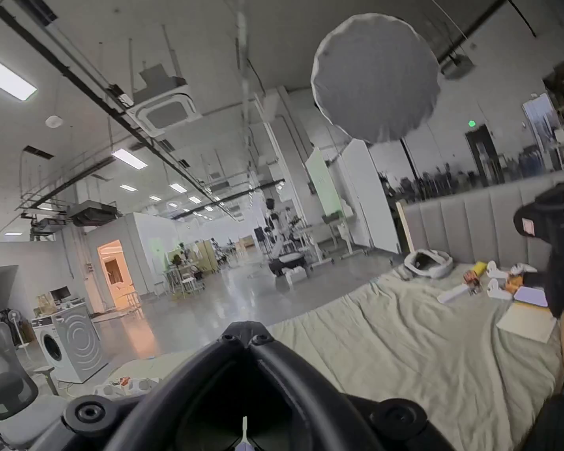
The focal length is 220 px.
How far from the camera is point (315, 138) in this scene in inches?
265.84

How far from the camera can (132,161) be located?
3965mm

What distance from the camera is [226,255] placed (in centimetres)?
702.3

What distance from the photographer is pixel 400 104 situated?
1146 millimetres

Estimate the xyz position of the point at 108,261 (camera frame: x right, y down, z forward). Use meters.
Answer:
(-5.701, 1.199, 5.872)

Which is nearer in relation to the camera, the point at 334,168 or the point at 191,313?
the point at 191,313

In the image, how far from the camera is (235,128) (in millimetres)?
7332

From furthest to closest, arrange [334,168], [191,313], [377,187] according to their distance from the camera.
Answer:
1. [334,168]
2. [191,313]
3. [377,187]

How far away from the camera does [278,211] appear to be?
4481 millimetres

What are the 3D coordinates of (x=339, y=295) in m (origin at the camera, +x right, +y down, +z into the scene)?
(0.671, 0.786, 2.446)

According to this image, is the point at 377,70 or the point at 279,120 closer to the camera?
the point at 377,70

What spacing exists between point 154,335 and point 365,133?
3611 mm

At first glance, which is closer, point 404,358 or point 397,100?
point 404,358

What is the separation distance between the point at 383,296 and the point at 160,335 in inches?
122.17

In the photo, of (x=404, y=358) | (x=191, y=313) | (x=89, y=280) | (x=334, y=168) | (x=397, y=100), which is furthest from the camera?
(x=89, y=280)

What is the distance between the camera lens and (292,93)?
6.62 m

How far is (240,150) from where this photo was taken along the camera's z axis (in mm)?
7848

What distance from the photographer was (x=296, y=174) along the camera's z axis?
6.30m

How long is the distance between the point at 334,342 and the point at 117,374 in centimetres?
115.9

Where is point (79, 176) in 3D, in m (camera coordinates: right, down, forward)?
(-4.679, -1.211, 3.699)

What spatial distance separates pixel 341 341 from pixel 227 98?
22.150 feet

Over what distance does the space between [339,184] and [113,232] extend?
22.509 feet

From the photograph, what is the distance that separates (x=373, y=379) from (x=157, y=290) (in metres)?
7.00
